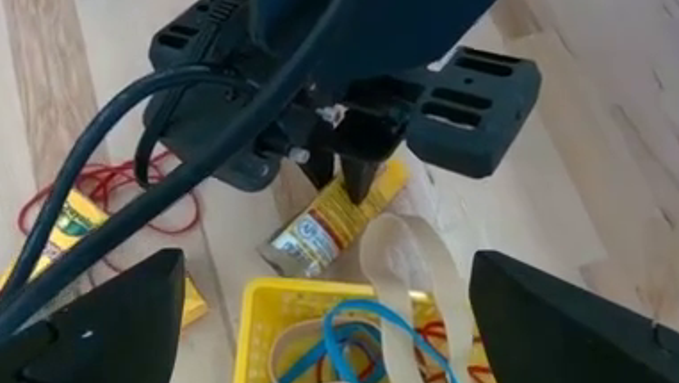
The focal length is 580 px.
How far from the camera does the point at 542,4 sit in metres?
0.406

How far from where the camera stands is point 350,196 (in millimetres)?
317

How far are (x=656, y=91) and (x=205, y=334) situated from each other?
322 millimetres

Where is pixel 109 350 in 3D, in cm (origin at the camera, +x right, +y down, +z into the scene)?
(-2.8, 1.9, 6.8)

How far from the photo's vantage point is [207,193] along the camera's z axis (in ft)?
1.107

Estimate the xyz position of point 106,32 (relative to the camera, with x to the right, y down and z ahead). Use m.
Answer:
(-0.153, -0.104, 0.361)

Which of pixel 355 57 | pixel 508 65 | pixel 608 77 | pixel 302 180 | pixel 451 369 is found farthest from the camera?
pixel 608 77

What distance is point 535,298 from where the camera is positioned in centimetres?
8.8

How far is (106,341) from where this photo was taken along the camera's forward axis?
67 millimetres

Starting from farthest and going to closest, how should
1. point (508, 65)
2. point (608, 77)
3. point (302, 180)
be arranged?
point (608, 77) → point (302, 180) → point (508, 65)

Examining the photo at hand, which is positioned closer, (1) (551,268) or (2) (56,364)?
(2) (56,364)

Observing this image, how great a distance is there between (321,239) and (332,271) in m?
0.022

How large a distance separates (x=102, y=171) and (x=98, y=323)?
285mm

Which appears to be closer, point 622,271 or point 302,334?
point 302,334

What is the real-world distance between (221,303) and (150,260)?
23.1cm

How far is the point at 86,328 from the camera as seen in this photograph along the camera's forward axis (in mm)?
69

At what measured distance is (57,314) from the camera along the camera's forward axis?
73mm

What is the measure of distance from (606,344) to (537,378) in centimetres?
1.7

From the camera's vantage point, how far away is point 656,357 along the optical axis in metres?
0.070

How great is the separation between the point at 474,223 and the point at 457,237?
14mm

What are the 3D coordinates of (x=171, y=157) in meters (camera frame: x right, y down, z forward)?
(-0.102, -0.021, 0.341)

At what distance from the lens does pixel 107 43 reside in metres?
0.359
